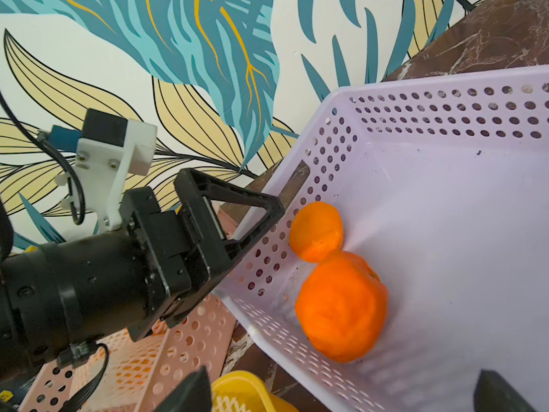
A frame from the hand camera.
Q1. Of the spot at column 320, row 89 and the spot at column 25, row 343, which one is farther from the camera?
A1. the spot at column 320, row 89

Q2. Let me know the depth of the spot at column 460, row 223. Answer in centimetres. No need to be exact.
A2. 28 cm

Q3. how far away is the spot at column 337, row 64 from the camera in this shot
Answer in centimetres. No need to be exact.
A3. 51 cm

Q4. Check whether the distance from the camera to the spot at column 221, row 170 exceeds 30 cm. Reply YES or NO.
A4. YES

